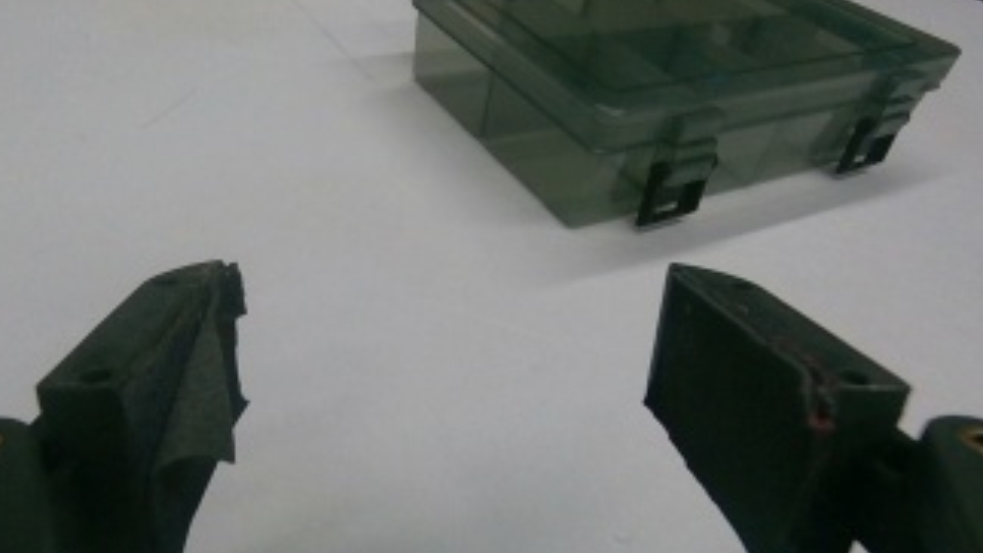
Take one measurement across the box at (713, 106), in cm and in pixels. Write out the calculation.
True size ≈ 19.6 cm
Endpoints: (444, 106), (914, 106)
Size in the image = 914 - 444 = 470 px
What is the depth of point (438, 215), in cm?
23.6
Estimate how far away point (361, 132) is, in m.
0.270
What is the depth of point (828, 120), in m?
0.265
